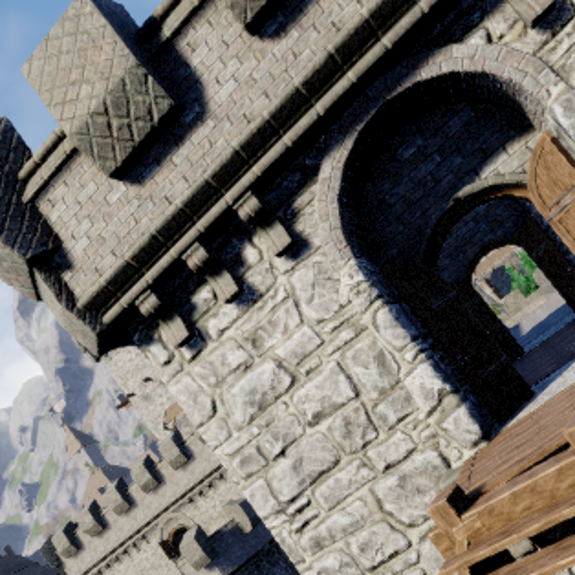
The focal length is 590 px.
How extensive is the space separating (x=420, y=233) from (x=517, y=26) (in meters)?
2.73

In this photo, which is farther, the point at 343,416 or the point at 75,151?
the point at 75,151

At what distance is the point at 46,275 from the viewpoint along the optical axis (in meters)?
8.80

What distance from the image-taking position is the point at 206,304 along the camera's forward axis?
8534 millimetres

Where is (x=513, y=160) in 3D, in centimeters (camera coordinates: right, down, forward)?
(309, -167, 811)

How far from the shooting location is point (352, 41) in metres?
7.35

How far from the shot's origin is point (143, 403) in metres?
53.2

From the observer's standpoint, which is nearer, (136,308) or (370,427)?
(370,427)

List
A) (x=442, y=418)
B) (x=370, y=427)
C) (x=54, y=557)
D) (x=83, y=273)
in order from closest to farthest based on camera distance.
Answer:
1. (x=442, y=418)
2. (x=370, y=427)
3. (x=83, y=273)
4. (x=54, y=557)

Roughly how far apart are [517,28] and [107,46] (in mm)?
4942

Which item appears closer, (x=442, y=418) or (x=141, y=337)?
(x=442, y=418)

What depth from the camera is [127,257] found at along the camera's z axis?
8.37m

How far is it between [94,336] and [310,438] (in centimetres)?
344

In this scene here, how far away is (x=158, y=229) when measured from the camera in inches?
324

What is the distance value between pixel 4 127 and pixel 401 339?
672cm

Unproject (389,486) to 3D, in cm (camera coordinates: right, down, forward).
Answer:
(136, 268, 747)

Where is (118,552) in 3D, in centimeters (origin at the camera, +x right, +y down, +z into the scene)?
(-1217, 1916, 4073)

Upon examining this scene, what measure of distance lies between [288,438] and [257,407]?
629 millimetres

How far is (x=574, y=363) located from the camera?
8072 mm

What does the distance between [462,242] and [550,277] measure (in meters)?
2.38

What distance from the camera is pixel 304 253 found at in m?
8.01

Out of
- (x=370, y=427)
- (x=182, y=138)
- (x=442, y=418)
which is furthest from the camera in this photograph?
(x=182, y=138)

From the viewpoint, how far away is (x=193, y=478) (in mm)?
38513
